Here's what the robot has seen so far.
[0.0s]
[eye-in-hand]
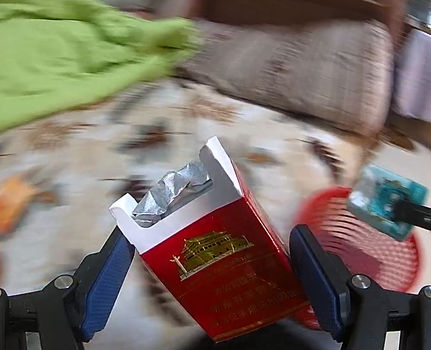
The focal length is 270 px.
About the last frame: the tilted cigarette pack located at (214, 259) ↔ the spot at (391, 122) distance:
209.1 centimeters.
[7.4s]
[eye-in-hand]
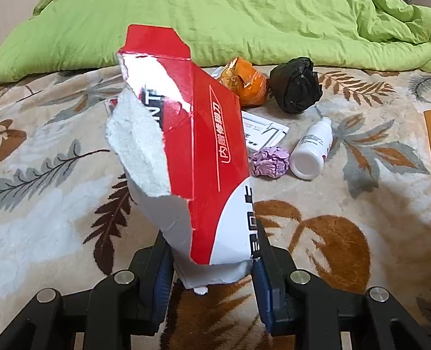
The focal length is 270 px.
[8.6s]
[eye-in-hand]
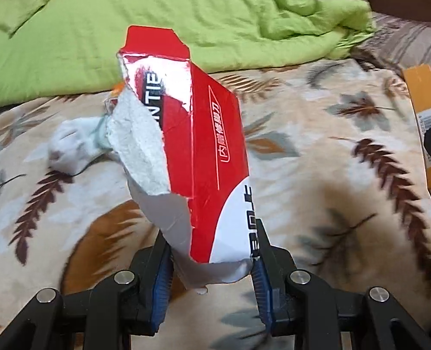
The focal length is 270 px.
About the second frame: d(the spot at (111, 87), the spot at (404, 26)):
69.6 centimeters.
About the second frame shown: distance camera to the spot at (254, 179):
22.7 centimeters.
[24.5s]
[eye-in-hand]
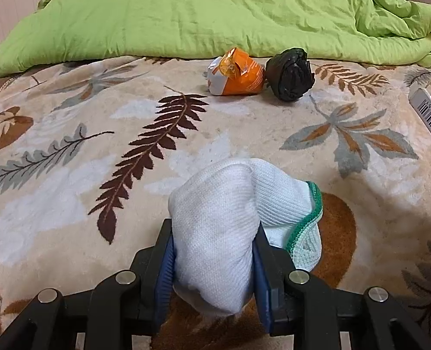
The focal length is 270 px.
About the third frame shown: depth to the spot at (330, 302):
6.6 centimeters.
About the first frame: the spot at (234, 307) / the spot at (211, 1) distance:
111.5 centimeters.
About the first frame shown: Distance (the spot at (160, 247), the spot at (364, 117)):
55.8 centimeters.
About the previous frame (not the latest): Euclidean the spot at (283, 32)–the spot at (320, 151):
47.9 centimeters.
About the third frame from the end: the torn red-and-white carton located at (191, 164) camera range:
7.1 centimeters.
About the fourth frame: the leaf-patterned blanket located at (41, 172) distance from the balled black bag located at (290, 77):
29.1 centimeters.
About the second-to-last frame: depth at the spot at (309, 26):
60.1 centimeters.
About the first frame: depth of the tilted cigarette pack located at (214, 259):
10.8 centimeters.
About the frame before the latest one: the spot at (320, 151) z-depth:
29.8 centimeters.
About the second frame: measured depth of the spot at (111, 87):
39.2 centimeters.
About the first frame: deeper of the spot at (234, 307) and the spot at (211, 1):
The spot at (211, 1).
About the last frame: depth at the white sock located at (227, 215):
9.7 centimeters.
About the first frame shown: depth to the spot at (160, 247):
10.8 centimeters.
